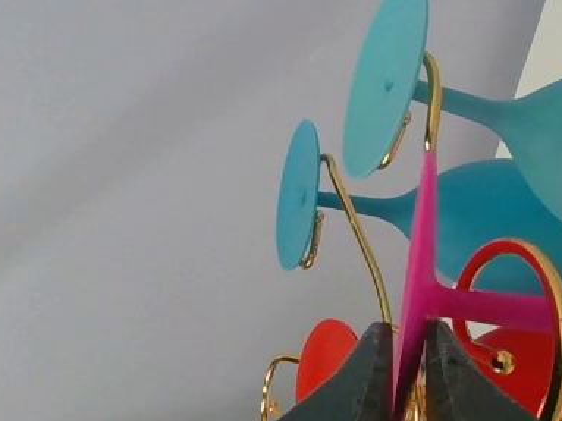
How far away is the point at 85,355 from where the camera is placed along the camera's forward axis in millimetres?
805

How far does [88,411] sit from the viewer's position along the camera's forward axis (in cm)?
83.7

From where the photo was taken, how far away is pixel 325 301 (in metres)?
0.83

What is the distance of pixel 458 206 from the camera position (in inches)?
12.57

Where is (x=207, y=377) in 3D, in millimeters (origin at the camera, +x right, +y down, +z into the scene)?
(-91, 218, 847)

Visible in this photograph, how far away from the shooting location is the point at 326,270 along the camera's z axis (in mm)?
810

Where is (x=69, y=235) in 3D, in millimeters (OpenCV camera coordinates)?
(-220, 29, 742)

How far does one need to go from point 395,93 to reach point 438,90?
2.1 centimetres

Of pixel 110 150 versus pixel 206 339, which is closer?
pixel 110 150

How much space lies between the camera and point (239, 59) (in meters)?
0.69

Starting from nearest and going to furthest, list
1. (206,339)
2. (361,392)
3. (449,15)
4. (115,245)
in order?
(361,392), (449,15), (115,245), (206,339)

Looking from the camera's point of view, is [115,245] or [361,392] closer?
[361,392]

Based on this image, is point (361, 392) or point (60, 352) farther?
point (60, 352)

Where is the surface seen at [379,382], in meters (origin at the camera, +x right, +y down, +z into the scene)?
(0.016, 0.028, 0.100)

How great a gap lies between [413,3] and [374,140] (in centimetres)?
4.8

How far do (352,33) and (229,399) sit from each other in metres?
0.50

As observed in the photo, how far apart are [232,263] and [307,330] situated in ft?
0.47

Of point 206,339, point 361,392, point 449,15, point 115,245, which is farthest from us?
point 206,339

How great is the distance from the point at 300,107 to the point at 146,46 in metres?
0.17

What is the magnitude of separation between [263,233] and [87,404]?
12.15 inches

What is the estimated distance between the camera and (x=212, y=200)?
74.9cm

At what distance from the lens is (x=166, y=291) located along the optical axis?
0.79m

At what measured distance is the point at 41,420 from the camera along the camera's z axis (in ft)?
2.73
